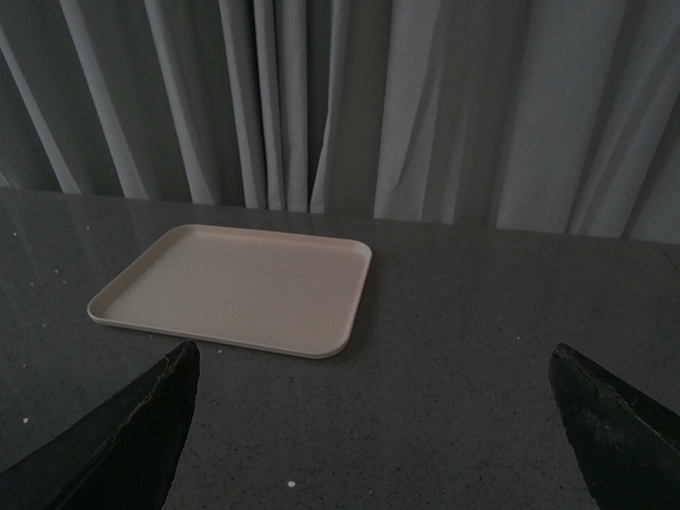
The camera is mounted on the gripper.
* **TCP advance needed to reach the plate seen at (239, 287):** 362 mm.
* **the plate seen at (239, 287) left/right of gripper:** Left.
